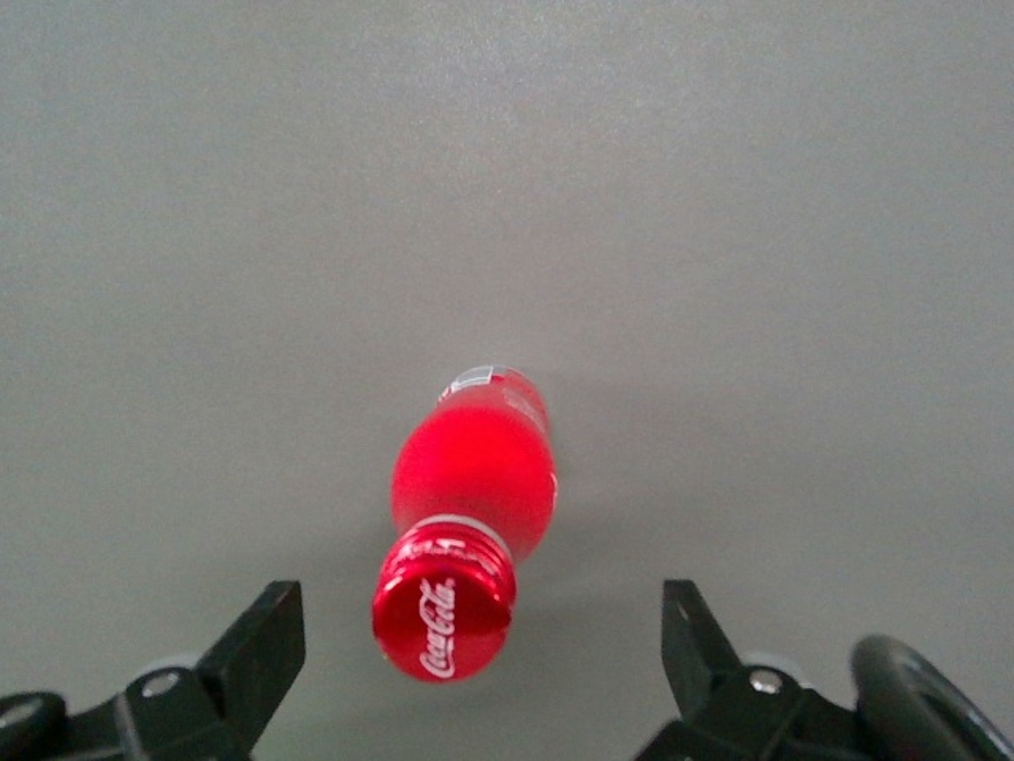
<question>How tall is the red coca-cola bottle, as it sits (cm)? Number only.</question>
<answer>18.4</answer>
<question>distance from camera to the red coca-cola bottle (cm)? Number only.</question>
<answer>15.1</answer>
